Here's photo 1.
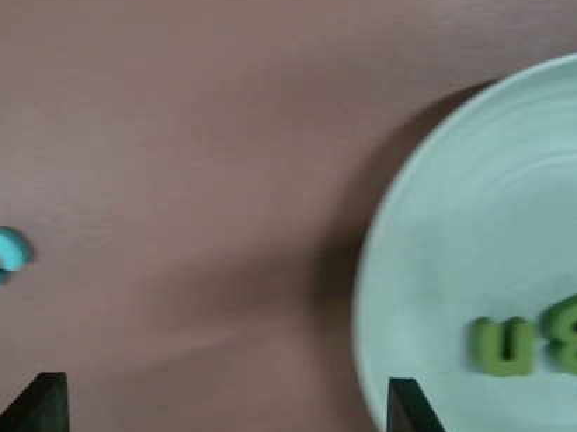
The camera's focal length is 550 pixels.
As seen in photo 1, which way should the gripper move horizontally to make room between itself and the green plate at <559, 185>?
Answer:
left
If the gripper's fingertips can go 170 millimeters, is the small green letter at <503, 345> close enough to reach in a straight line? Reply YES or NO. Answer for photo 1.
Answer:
YES
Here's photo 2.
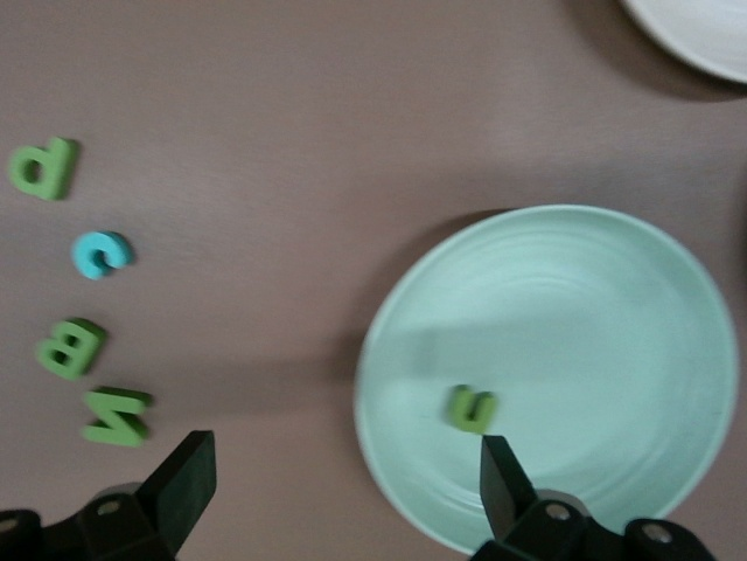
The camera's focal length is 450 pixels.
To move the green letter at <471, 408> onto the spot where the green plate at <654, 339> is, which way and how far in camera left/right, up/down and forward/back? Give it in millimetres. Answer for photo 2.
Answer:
right: 99 / up: 39 / back: 5
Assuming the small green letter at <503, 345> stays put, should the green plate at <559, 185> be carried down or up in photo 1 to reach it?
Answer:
down
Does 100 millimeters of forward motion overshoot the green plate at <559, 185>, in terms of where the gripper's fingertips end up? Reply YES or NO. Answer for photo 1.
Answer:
YES
